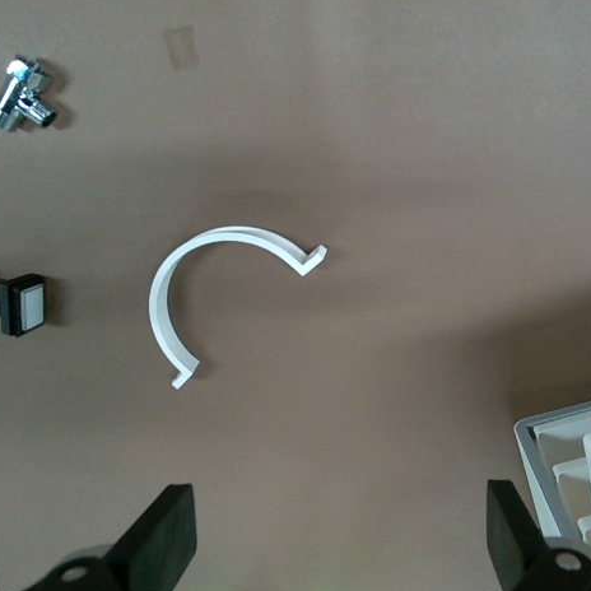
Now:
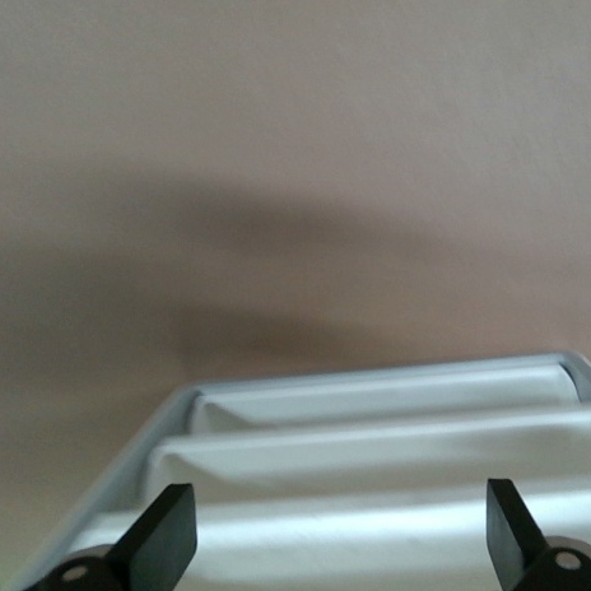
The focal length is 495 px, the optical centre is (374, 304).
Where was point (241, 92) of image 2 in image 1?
[555, 234]
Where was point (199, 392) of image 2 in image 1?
[529, 426]
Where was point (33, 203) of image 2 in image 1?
[414, 328]
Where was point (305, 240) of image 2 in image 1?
out of view
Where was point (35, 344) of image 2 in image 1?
[410, 416]
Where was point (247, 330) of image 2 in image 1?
[556, 380]
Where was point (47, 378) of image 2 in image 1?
[417, 437]
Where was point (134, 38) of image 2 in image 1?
[485, 216]
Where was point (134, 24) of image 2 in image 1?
[485, 208]
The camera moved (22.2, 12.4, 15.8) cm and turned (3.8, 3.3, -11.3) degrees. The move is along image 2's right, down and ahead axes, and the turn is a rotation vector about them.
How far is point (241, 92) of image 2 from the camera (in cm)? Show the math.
Same point in image 1: (555, 234)
Lens distortion: small
Corrected for the turn = (555, 234) rotated by (-3.8, -3.3, 11.3) degrees = (529, 301)
Disparity in x = 529 - 241 = 288 px
Pixels from centre = 529 - 374 = 155 px
Depth = (focal length × move right - pixels from centre × move ahead) / disparity = (495 × 22.2 - 155 × 15.8) / 288 = (10989 - 2449) / 288 = 8540 / 288 = 29.7 cm
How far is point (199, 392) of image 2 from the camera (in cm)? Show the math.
Same point in image 1: (529, 426)
Lens distortion: small
Corrected for the turn = (529, 426) rotated by (-3.8, -3.3, 11.3) degrees = (471, 485)
Disparity in x = 471 - 199 = 272 px
Pixels from centre = 471 - 374 = 97 px
Depth = (focal length × move right - pixels from centre × move ahead) / disparity = (495 × 22.2 - 97 × 15.8) / 272 = (10989 - 1532.6) / 272 = 9456.4 / 272 = 34.8 cm
